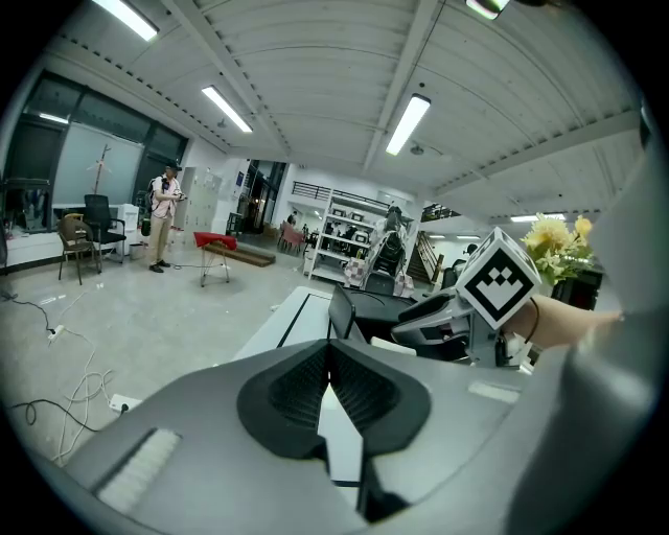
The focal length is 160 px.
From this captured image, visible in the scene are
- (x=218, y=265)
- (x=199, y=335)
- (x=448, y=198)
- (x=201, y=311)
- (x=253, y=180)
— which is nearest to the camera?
(x=199, y=335)

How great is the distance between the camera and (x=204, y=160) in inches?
107.33

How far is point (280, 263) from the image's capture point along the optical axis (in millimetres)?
3831

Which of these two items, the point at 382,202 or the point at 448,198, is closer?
the point at 448,198

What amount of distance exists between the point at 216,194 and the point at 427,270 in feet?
20.351

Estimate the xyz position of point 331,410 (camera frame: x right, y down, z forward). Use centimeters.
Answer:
(0.0, 16.7, 14.4)

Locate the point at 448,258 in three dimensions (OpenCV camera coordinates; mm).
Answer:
(3752, -229, 4385)

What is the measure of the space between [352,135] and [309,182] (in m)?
2.331

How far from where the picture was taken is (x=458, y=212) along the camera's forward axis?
3414mm

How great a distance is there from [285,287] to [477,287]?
2651 millimetres

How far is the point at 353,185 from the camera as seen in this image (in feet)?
14.313

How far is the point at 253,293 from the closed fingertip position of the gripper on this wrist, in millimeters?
2294

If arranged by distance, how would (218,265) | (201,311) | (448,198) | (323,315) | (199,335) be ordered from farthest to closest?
(448,198), (218,265), (201,311), (199,335), (323,315)

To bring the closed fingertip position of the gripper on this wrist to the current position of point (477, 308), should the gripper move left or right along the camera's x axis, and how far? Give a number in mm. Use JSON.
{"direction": "right", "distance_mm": 127}

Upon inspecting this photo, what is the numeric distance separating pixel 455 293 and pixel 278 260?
4191 millimetres

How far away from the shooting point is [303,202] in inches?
179.69

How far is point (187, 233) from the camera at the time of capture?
8.658 ft

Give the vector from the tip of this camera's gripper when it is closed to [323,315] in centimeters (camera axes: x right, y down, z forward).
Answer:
(-2.9, 6.9, 26.9)

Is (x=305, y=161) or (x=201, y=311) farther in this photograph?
(x=305, y=161)

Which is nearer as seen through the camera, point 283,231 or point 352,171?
point 352,171

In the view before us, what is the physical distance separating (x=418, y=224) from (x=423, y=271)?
1.689 m

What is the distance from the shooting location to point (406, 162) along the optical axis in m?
2.719

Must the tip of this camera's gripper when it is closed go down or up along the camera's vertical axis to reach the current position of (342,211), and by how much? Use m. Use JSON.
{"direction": "up", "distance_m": 1.249}

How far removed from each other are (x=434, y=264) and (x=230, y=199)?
20.742 ft

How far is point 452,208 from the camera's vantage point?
3.400 metres

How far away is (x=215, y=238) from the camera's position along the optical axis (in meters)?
1.649

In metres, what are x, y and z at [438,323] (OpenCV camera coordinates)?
(0.120, 0.065, 0.152)
